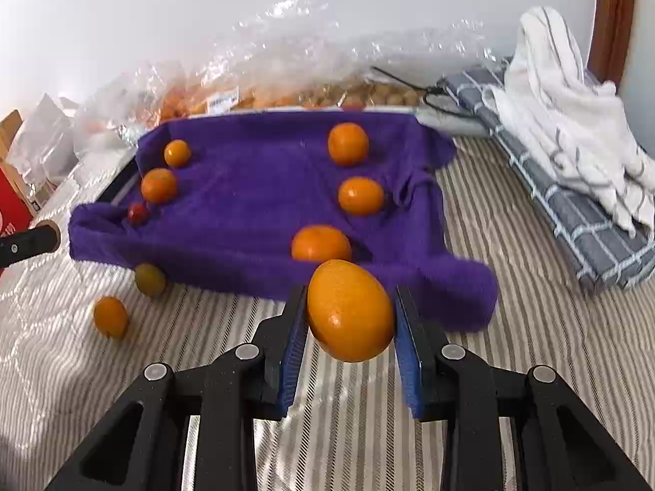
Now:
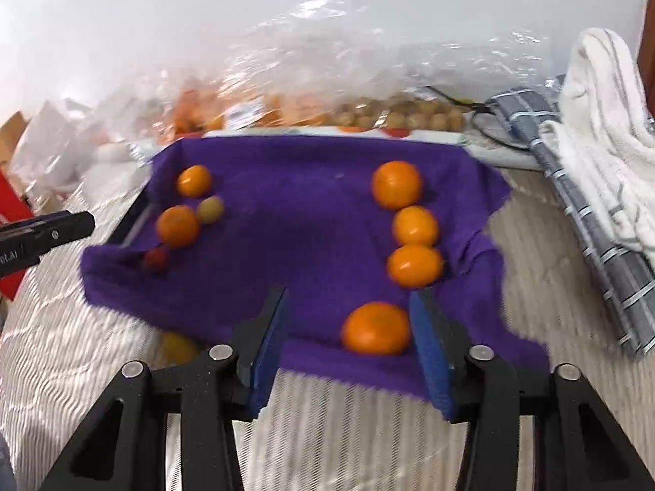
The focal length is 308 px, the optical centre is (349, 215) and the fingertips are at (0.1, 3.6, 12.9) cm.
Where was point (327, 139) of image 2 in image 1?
[291, 114]
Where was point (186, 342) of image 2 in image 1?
[152, 269]
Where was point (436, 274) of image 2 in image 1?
[379, 203]
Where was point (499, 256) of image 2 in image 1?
[438, 189]
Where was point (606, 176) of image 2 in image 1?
[543, 125]
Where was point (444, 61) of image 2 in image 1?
[395, 45]
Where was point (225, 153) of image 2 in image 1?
[203, 129]
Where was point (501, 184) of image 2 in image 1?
[447, 144]
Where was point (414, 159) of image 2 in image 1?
[364, 123]
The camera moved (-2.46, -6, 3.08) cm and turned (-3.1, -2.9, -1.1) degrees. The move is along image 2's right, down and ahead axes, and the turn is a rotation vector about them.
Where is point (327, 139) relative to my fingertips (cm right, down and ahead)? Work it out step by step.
In image 1: (291, 114)
Lens distortion: too large to triangulate
Depth ≈ 29.8 cm
Right of the camera ≈ -2.2 cm
Down from the camera ≈ -7.6 cm
Offset = (right, down, depth) − fingertips = (-2.2, -7.6, 29.8) − (0.1, 3.6, 12.9) = (-2.3, -11.2, 16.9) cm
Would the fingertips close on that exact spot? no
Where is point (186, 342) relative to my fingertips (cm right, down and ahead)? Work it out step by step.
In image 1: (152, 269)
Lens distortion: too large to triangulate
Depth ≈ 18.1 cm
Right of the camera ≈ -11.5 cm
Down from the camera ≈ 8.9 cm
Offset = (right, down, depth) − fingertips = (-11.5, 8.9, 18.1) − (0.1, 3.6, 12.9) = (-11.6, 5.3, 5.2) cm
Would the fingertips close on that exact spot? no
